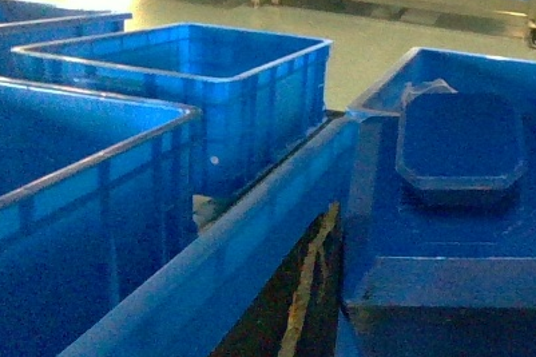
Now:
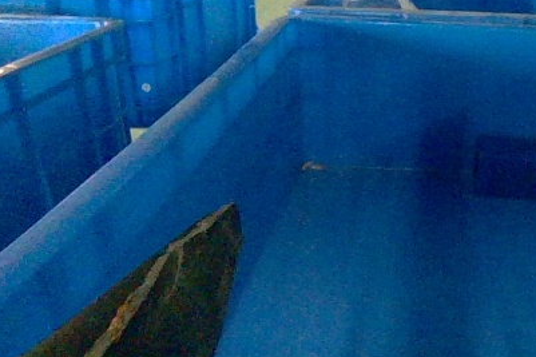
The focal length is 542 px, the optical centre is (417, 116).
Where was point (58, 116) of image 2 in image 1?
[134, 195]
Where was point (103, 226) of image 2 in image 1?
[148, 335]
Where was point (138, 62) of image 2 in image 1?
[211, 138]
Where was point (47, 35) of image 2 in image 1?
[139, 116]
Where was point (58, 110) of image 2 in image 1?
[135, 190]
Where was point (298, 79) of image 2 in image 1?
[347, 176]
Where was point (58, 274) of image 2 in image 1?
out of view
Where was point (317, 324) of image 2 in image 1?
out of view
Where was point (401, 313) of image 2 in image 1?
out of view
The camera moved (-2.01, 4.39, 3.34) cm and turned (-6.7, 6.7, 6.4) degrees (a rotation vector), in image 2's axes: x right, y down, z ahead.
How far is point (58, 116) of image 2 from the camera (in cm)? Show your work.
Match in image 1: (134, 195)
Lens distortion: small
Corrected for the turn = (134, 195) rotated by (6.7, -6.7, -6.4) degrees = (61, 171)
Shift in y = 171 − 116 = 55 px
Pixels from centre = 171 − 116 = 55 px
Depth = (focal length × move down − pixels from centre × move ahead) / shift = (542 × 4.39 − 55 × 3.34) / 55 = (2379.38 − 183.7) / 55 = 2195.68 / 55 = 39.9 cm
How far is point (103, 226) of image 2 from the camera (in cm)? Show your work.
Match in image 1: (148, 335)
Lens distortion: small
Corrected for the turn = (148, 335) rotated by (6.7, -6.7, -6.4) degrees = (102, 308)
Shift in y = 308 − 226 = 82 px
Pixels from centre = 308 − 116 = 192 px
Depth = (focal length × move down − pixels from centre × move ahead) / shift = (542 × 4.39 − 192 × 3.34) / 82 = (2379.38 − 641.28) / 82 = 1738.1 / 82 = 21.2 cm
